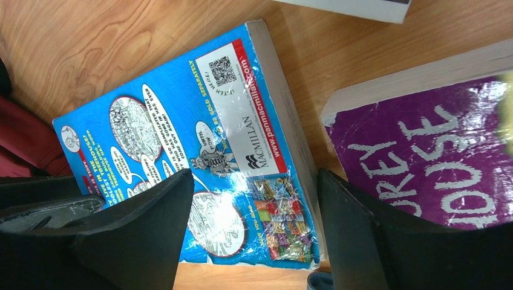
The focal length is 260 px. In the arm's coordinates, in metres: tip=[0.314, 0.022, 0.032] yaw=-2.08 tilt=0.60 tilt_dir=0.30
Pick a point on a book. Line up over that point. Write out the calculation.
Book: at (202, 117)
Where the gripper would land: (243, 174)
Error right in the image ≈ -0.021 m
Error up in the image ≈ 0.033 m
Image right, in the arm's axes = (cos(yaw), sin(yaw)) = (cos(-2.08), sin(-2.08)) = (-0.487, -0.873)
Image up, in the arm's axes = (-sin(yaw), cos(yaw)) = (0.873, -0.487)
Move = error right × image right + error up × image up = -0.021 × (-0.487, -0.873) + 0.033 × (0.873, -0.487) = (0.039, 0.002) m
New position = tip + move = (0.314, 0.022) + (0.039, 0.002) = (0.353, 0.024) m
Distance to move = √(0.039² + 0.002²) = 0.039 m
Lined up already (within 0.02 m)? 0.039 ≥ 0.02, so no
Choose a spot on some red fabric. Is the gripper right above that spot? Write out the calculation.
Red fabric: at (31, 150)
Where the gripper would land: (243, 174)
Error right in the image ≈ -0.219 m
Error up in the image ≈ -0.028 m (measured parallel to the ground, though from here the point appears above the landing spot)
Image right, in the arm's axes = (cos(yaw), sin(yaw)) = (cos(-2.08), sin(-2.08)) = (-0.487, -0.873)
Image up, in the arm's axes = (-sin(yaw), cos(yaw)) = (0.873, -0.487)
Move = error right × image right + error up × image up = -0.219 × (-0.487, -0.873) + (-0.028) × (0.873, -0.487) = (0.082, 0.205) m
New position = tip + move = (0.314, 0.022) + (0.082, 0.205) = (0.396, 0.227) m
Distance to move = √(0.082² + 0.205²) = 0.221 m
Lined up (within 0.02 m)? 0.221 ≥ 0.02, so no
